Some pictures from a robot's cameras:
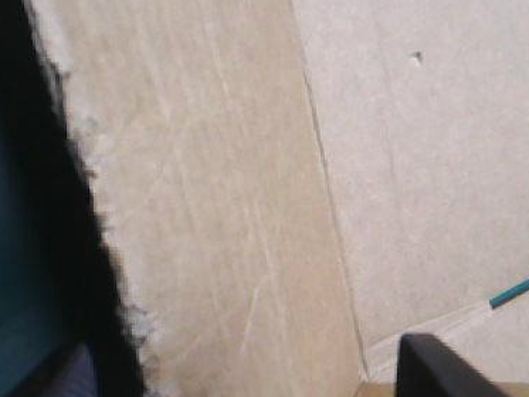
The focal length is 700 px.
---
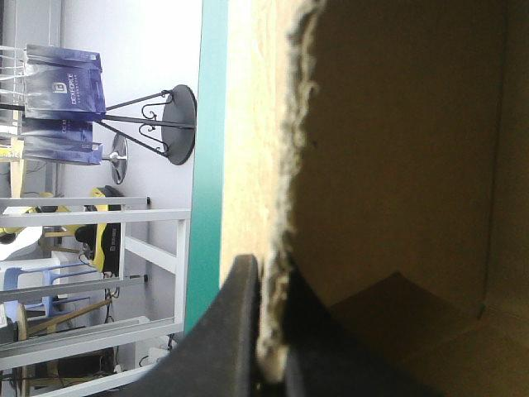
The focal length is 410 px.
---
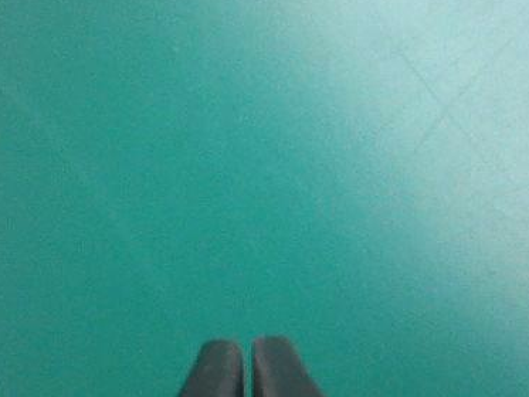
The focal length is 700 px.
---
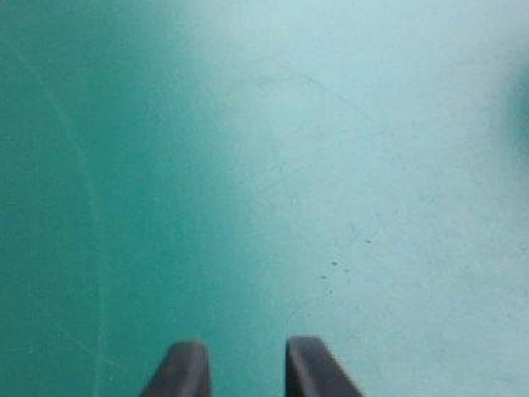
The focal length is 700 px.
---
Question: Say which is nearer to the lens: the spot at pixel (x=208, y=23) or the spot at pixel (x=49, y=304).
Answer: Of the spot at pixel (x=208, y=23) and the spot at pixel (x=49, y=304), the shallower in depth is the spot at pixel (x=49, y=304).

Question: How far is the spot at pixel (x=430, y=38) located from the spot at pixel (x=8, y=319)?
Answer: Going straight from the spot at pixel (x=430, y=38) to the spot at pixel (x=8, y=319) covers 0.424 m.

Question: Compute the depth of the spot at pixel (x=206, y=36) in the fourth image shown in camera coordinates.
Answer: The camera sees the spot at pixel (x=206, y=36) in the fourth image shown at a depth of 0.676 m.

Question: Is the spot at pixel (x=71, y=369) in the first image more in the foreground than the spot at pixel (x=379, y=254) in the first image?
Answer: Yes.

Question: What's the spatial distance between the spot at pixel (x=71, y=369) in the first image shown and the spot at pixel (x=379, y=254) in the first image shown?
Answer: The distance from the spot at pixel (x=71, y=369) in the first image shown to the spot at pixel (x=379, y=254) in the first image shown is 0.130 m.

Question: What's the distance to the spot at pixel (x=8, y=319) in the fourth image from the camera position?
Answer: The spot at pixel (x=8, y=319) in the fourth image is at a depth of 0.517 m.

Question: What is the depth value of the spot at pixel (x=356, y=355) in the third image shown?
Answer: The picture puts the spot at pixel (x=356, y=355) in the third image shown at a depth of 0.297 m.

